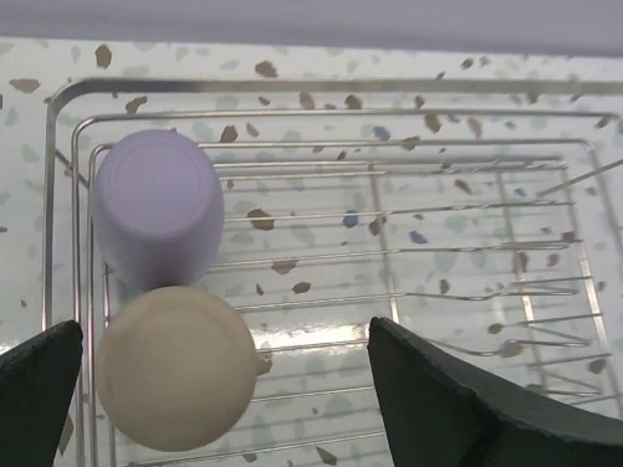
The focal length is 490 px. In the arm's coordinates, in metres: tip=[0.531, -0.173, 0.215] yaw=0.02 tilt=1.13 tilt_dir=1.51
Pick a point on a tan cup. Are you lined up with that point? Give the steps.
Tan cup: pixel (179, 369)
Where the gripper would land, going straight down: (213, 338)
Offset right in the picture ≈ -0.012 m
Offset up in the picture ≈ -0.012 m
Picture right, in the arm's axes = (cos(yaw), sin(yaw)) = (cos(0.02), sin(0.02)) = (1.000, 0.020)
Picture up, in the arm's axes = (-sin(yaw), cos(yaw)) = (-0.020, 1.000)
Move = offset right * picture right + offset up * picture up = -0.012 * (1.000, 0.020) + (-0.012) * (-0.020, 1.000) = (-0.012, -0.012) m
New position = tip + move = (0.531, -0.173) + (-0.012, -0.012) = (0.519, -0.185) m
Distance to move = sqrt((-0.012)^2 + (-0.012)^2) = 0.017 m
Lined up (within 0.02 m)? 0.017 < 0.02, so yes
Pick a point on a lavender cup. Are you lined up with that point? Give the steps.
Lavender cup: pixel (159, 200)
Where the gripper would land, going straight down: (213, 338)
Offset right in the picture ≈ -0.023 m
Offset up in the picture ≈ 0.061 m
Picture right, in the arm's axes = (cos(yaw), sin(yaw)) = (cos(0.02), sin(0.02)) = (1.000, 0.020)
Picture up, in the arm's axes = (-sin(yaw), cos(yaw)) = (-0.020, 1.000)
Move = offset right * picture right + offset up * picture up = -0.023 * (1.000, 0.020) + 0.061 * (-0.020, 1.000) = (-0.024, 0.061) m
New position = tip + move = (0.531, -0.173) + (-0.024, 0.061) = (0.507, -0.112) m
Distance to move = sqrt((-0.024)^2 + 0.061^2) = 0.066 m
Lined up (within 0.02 m)? 0.066 >= 0.02, so no
